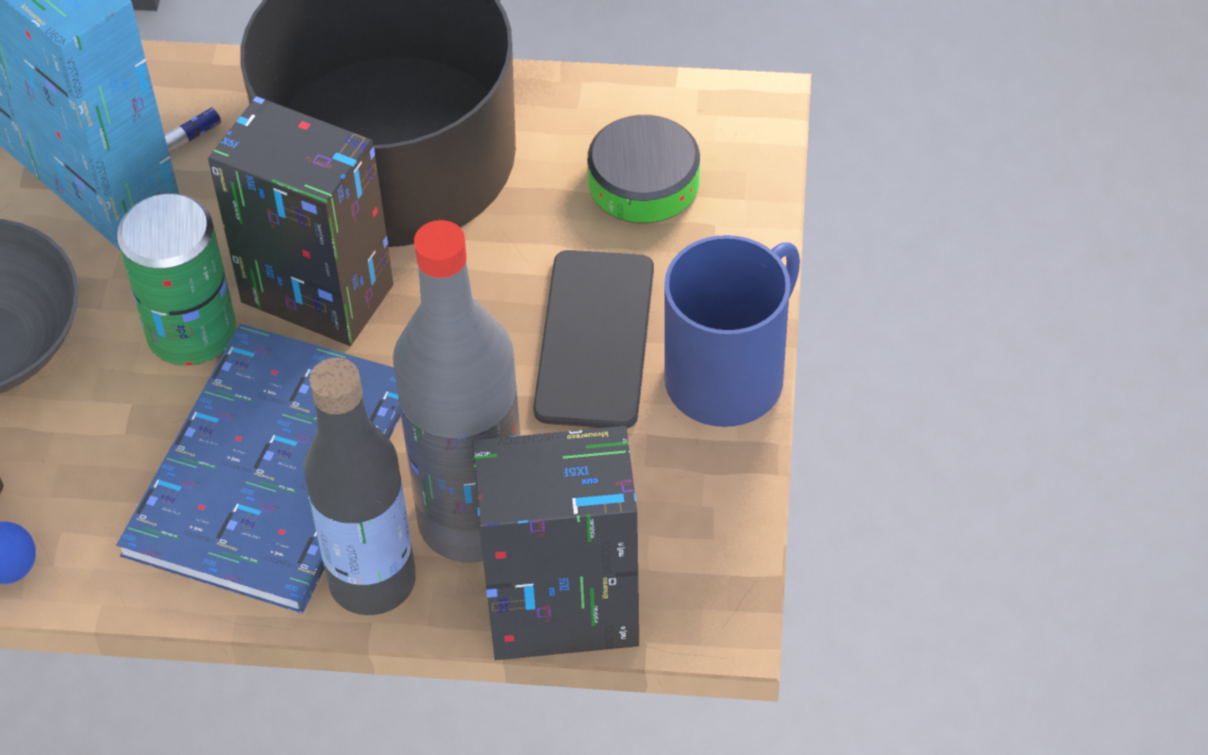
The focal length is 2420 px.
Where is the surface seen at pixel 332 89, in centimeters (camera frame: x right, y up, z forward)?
(-21.3, 22.6, 190.3)

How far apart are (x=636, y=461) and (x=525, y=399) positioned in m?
0.096

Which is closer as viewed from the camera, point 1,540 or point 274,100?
point 1,540

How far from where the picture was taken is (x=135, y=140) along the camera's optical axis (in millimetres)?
1754

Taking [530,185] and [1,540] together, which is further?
[530,185]

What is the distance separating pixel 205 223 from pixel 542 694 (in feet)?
3.379

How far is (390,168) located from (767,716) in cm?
101.7

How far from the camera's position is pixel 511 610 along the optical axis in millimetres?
1554

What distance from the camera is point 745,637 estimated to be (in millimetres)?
1612

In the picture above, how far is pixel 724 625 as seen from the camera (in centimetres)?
161.8

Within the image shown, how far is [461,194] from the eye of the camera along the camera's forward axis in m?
1.794

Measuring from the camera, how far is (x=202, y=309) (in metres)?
1.703

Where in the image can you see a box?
(559,542)

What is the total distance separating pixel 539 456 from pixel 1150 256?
158.4 cm

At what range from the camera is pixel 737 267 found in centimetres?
169.6

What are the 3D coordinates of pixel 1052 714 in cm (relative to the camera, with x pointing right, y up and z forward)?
(47.2, -35.5, 255.2)

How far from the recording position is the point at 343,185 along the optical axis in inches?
64.70

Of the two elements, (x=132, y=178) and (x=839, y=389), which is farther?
(x=839, y=389)
